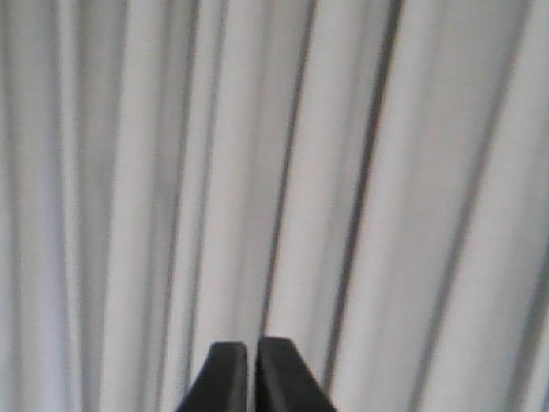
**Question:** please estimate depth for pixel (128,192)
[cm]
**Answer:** 94.8 cm, roughly.

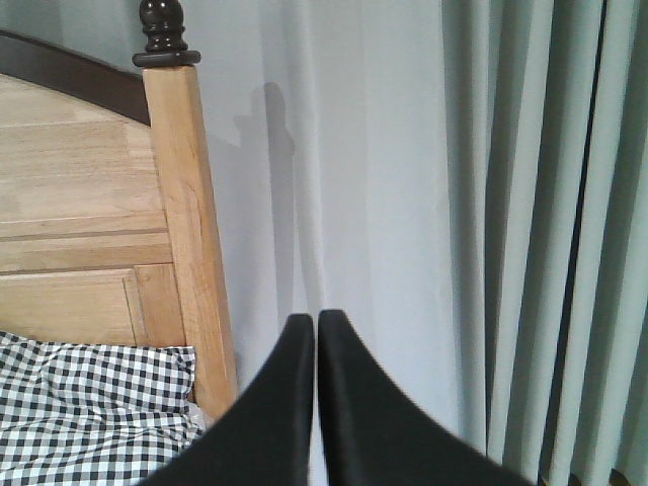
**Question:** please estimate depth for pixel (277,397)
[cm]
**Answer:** 8.1 cm, roughly.

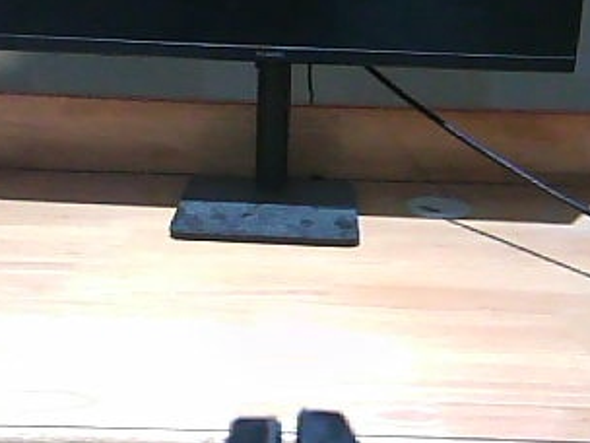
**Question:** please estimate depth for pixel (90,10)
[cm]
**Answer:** 84.8 cm, roughly.

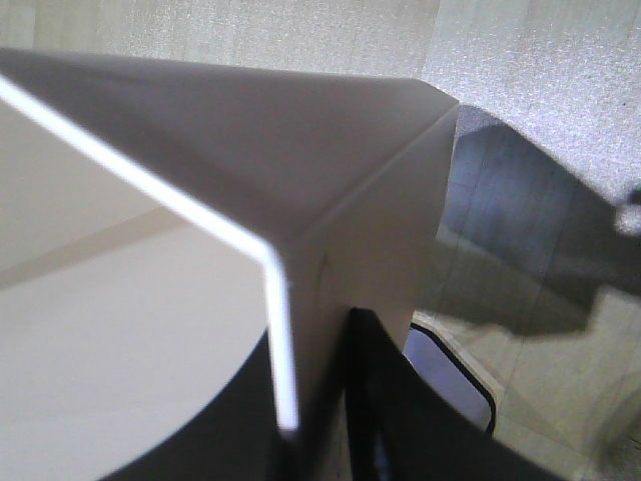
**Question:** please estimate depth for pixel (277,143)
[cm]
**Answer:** 8.4 cm, roughly.

